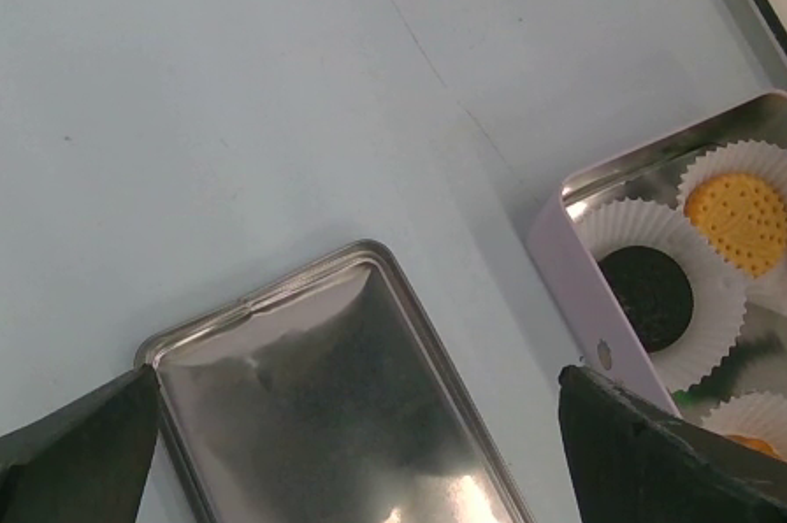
Suppose the picture is reflected across a vertical line. Would the orange cookie seen at <740, 220> then sit to the left or right of the tin lid seen at <376, 494>?
Left.
Would a gripper entering from the right border of the photo reach the orange cookie seen at <740, 220> sooner than one entering from the left border?
Yes.
Along the image's horizontal, which way should someone push the tin lid seen at <376, 494> to move it toward the black cookie seen at <652, 292>, right or left?
Right.
